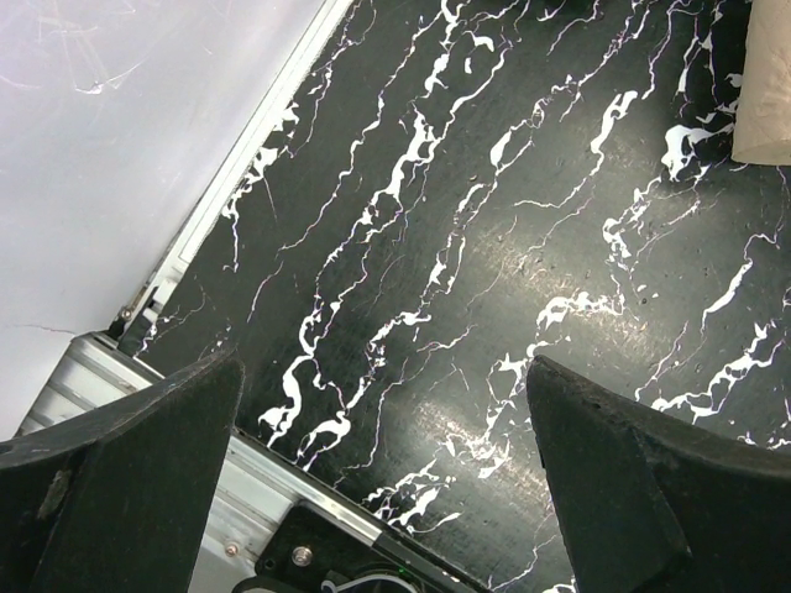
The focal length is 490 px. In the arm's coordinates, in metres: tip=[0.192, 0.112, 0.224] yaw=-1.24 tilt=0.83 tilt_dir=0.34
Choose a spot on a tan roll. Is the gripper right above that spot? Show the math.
Tan roll: at (761, 135)
Going straight down, the gripper lands at: (388, 313)
Error right in the image ≈ 0.226 m
Error up in the image ≈ 0.114 m
Image right, in the arm's axes = (cos(yaw), sin(yaw)) = (cos(-1.24), sin(-1.24)) = (0.325, -0.946)
Image up, in the arm's axes = (-sin(yaw), cos(yaw)) = (0.946, 0.325)
Move = error right × image right + error up × image up = 0.226 × (0.325, -0.946) + 0.114 × (0.946, 0.325) = (0.181, -0.177) m
Goal = tip + move = (0.192, 0.112) + (0.181, -0.177) = (0.373, -0.065) m
Length of the move = √(0.181² + (-0.177)²) = 0.253 m
Lined up (within 0.02 m)? 0.253 ≥ 0.02, so no
